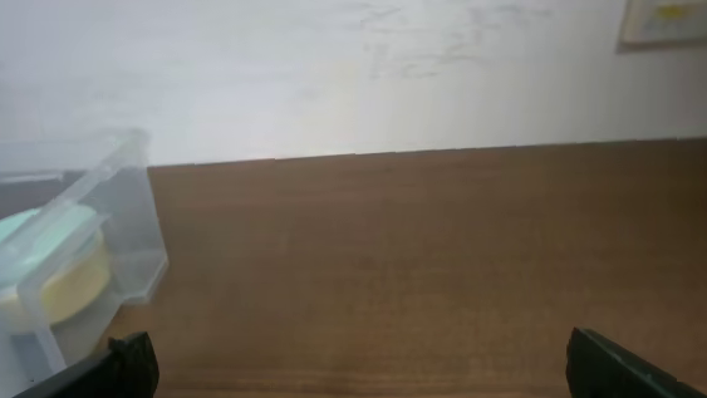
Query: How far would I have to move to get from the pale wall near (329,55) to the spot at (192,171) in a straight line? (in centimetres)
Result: I get 26.8 cm.
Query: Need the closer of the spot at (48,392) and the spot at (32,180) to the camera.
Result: The spot at (48,392) is closest.
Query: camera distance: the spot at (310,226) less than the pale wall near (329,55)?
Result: yes
